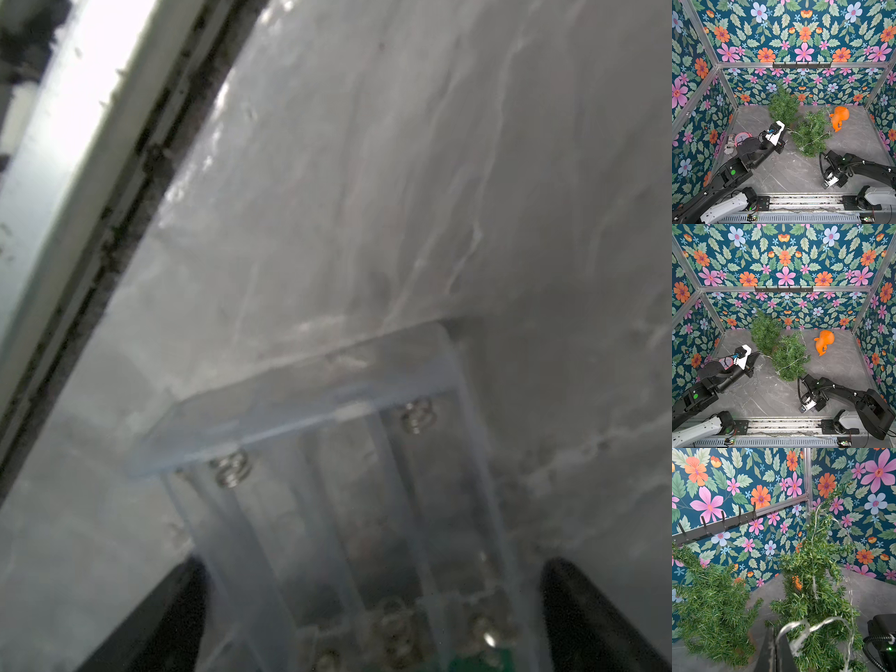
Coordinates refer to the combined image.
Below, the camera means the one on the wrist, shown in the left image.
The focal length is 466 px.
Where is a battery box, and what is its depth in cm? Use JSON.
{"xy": [323, 464], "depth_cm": 8.6}
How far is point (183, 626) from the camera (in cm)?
9.1
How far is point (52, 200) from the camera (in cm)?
7.2
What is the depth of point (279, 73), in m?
0.069
